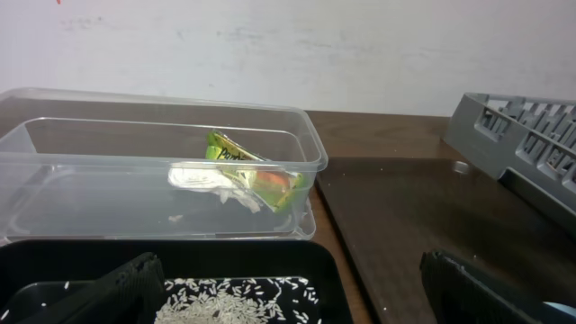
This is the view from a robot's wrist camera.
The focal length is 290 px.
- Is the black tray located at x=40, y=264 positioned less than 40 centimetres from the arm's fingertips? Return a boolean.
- True
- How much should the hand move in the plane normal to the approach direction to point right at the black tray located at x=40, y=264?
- Left by 20.0 centimetres and down by 10.4 centimetres
